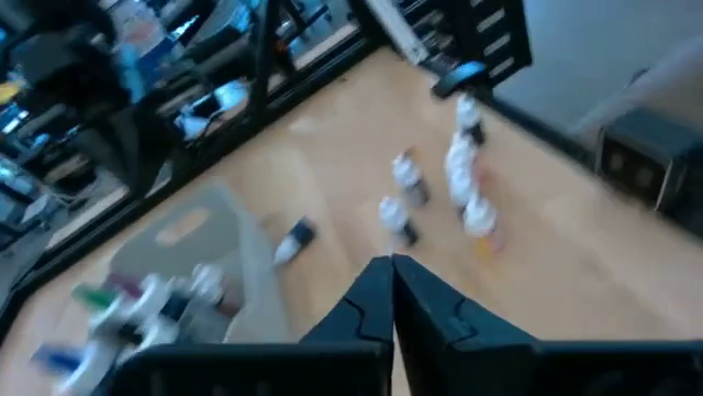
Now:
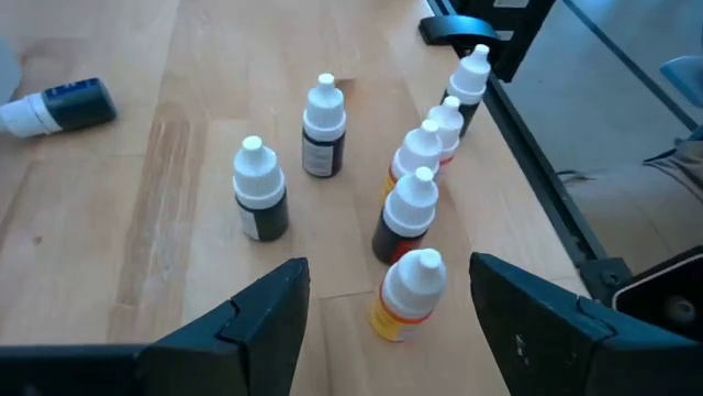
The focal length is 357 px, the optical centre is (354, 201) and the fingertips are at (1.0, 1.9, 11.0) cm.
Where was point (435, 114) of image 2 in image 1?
[454, 142]
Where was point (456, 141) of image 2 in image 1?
[471, 149]
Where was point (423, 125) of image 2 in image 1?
[451, 151]
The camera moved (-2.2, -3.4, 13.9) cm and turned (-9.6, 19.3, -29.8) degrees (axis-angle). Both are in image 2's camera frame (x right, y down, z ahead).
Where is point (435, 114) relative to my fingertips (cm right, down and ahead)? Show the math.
Match in image 1: (454, 142)
Lens distortion: small
With the camera's turn undone = (454, 142) rotated by (9.6, -19.3, 29.8) degrees = (368, 112)
Parallax in x = 368 − 435 = -67 px
Pixels from centre = 368 − 354 = 14 px
Depth = (focal length × move right − pixels from centre × move ahead) ÷ parallax = (357 × (-2.2) − 14 × 13.9) ÷ (-67) = (-785.4 − 194.6) ÷ (-67) = -980 ÷ (-67) = 14.6 cm
Right of the camera = (x − centre x) × depth ÷ focal length = (435 − 354) × 14.6 ÷ 357 = 3.3 cm
Down from the camera = (y − centre y) × depth ÷ focal length = (114 − 201) × 14.6 ÷ 357 = -3.6 cm
Offset = (right, down, depth) − fingertips = (3.3, -3.6, 14.6) − (1.0, 1.9, 11.0) = (2.3, -5.5, 3.6) cm
Between the fingers? no
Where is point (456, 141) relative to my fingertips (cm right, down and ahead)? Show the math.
Match in image 1: (471, 149)
Lens distortion: small
With the camera's turn undone = (471, 149) rotated by (9.6, -19.3, 29.8) degrees = (378, 127)
Parallax in x = 378 − 456 = -78 px
Pixels from centre = 378 − 354 = 24 px
Depth = (focal length × move right − pixels from centre × move ahead) ÷ parallax = (357 × (-2.2) − 24 × 13.9) ÷ (-78) = (-785.4 − 333.6) ÷ (-78) = -1119 ÷ (-78) = 14.3 cm
Right of the camera = (x − centre x) × depth ÷ focal length = (456 − 354) × 14.3 ÷ 357 = 4.1 cm
Down from the camera = (y − centre y) × depth ÷ focal length = (141 − 201) × 14.3 ÷ 357 = -2.4 cm
Offset = (right, down, depth) − fingertips = (4.1, -2.4, 14.3) − (1.0, 1.9, 11.0) = (3.1, -4.3, 3.3) cm
Between the fingers? no
